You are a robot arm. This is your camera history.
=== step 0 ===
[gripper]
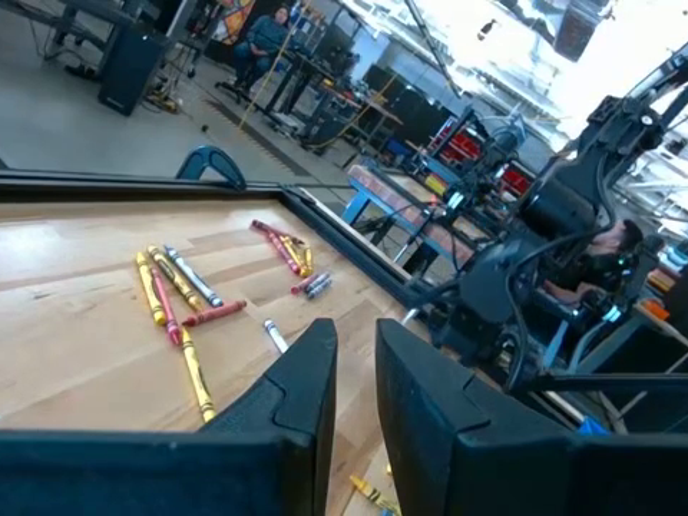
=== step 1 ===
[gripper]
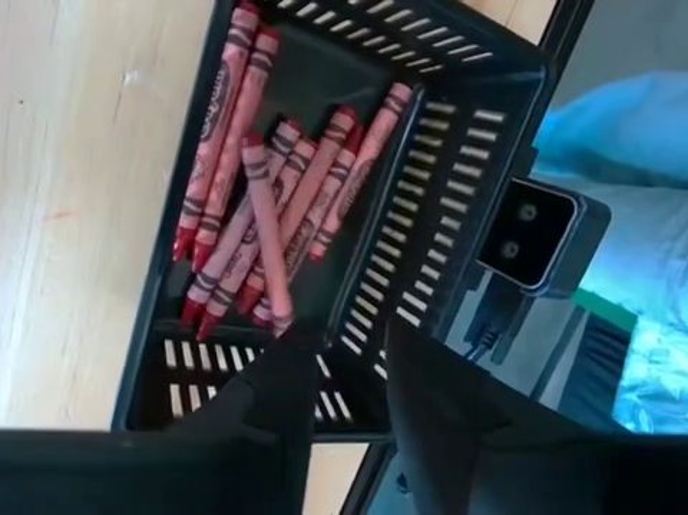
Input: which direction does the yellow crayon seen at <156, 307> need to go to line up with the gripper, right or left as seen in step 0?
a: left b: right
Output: b
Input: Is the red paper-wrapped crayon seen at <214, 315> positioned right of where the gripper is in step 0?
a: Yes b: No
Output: b
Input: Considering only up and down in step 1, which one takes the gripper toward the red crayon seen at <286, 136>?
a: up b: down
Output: a
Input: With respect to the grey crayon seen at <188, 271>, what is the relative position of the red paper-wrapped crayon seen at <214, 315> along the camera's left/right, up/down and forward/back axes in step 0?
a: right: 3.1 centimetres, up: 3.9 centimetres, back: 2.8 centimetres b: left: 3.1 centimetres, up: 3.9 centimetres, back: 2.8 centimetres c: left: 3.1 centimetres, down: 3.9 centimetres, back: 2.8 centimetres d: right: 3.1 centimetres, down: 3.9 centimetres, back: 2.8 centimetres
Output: d
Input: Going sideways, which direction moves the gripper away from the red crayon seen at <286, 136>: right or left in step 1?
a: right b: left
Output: a
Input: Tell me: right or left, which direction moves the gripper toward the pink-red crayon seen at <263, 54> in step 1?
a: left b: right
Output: a
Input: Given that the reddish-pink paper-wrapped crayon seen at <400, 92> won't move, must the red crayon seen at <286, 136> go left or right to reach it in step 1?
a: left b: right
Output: b
